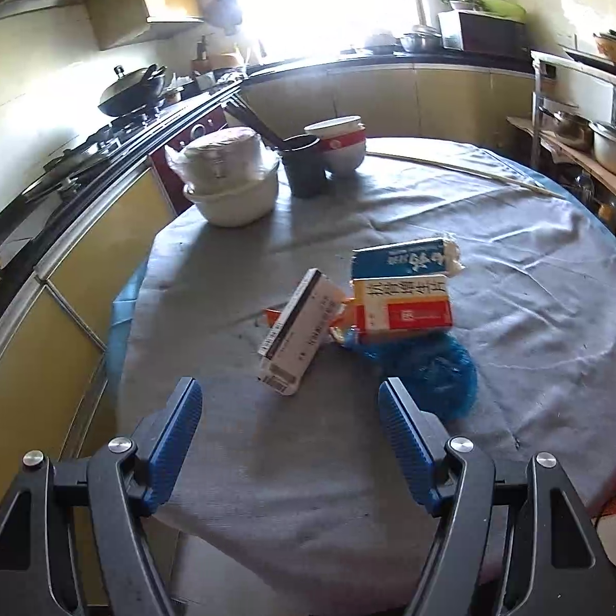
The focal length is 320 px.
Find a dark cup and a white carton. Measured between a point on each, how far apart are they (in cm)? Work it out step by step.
Dark cup: at (304, 165), depth: about 52.1 cm
White carton: at (302, 331), depth: about 30.6 cm
Difference across the image: about 27.1 cm
Depth difference = 52.1 - 30.6 = 21.5 cm
Distance = sqrt(difference across the image^2 + depth difference^2) = sqrt(27.1^2 + 21.5^2) = 34.6 cm
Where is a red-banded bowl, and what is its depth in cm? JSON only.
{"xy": [338, 147], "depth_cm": 52.3}
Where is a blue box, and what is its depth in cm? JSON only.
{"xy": [399, 260], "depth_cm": 27.6}
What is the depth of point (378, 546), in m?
0.183
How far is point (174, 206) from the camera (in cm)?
78.2
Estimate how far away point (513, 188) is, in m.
0.450
